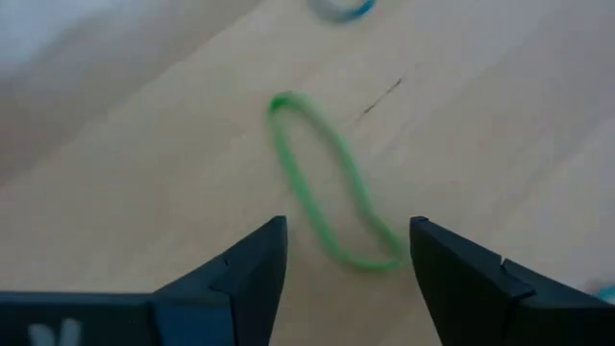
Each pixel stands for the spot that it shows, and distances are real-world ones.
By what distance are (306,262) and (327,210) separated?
0.021 m

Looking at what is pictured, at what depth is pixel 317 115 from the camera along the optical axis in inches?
5.05

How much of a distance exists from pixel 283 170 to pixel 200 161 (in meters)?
0.034

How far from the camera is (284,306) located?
0.109m

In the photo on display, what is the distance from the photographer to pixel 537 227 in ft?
0.368

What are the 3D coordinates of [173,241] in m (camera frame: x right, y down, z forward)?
(-0.052, 0.024, 0.117)

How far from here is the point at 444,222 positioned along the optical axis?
114 millimetres

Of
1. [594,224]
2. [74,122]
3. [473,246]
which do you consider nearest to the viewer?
[473,246]

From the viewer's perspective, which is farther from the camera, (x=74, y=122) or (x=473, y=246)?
(x=74, y=122)

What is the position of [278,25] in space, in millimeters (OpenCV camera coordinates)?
(-15, -69, 141)

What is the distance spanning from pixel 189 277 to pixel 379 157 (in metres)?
0.083

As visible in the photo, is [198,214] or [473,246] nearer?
[473,246]

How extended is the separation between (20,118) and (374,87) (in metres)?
0.154

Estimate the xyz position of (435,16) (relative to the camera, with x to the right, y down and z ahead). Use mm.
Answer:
(56, -72, 139)

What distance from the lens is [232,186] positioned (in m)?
0.122

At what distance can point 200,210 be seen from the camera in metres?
0.120

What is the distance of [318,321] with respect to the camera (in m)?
0.107

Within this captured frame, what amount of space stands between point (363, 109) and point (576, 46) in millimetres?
95

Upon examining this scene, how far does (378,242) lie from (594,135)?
0.313 feet

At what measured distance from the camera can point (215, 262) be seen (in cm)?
7.0

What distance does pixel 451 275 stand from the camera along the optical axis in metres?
0.078

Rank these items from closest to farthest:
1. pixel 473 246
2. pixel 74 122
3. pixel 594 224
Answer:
pixel 473 246 < pixel 594 224 < pixel 74 122

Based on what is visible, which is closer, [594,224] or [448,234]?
[448,234]
